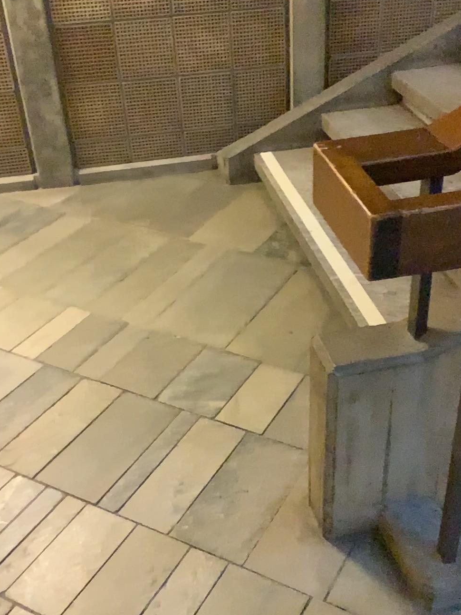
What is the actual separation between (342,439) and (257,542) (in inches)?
14.4

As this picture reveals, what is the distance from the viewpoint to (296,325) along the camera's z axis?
2.53 meters

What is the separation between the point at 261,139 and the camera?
356 centimetres

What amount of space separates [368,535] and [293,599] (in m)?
0.24

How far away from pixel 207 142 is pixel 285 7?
701mm

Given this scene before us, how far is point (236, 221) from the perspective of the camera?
321 centimetres

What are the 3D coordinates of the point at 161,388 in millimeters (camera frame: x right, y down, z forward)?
(-207, 244, 2287)

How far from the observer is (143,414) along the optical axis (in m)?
2.20

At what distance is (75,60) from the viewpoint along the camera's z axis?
3.32 meters

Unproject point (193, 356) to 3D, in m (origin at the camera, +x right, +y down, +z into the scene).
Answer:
(-0.12, 0.16, 2.41)

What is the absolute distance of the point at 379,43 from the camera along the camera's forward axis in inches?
138

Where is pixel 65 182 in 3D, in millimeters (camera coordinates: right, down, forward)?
(-766, -581, 3564)

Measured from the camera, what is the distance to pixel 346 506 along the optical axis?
5.62 ft

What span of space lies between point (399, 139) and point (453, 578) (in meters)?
0.91

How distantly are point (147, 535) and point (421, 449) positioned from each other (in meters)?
0.68

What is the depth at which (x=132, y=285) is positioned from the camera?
281 cm

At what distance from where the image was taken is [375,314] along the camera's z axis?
2.18 meters

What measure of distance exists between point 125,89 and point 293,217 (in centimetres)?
106
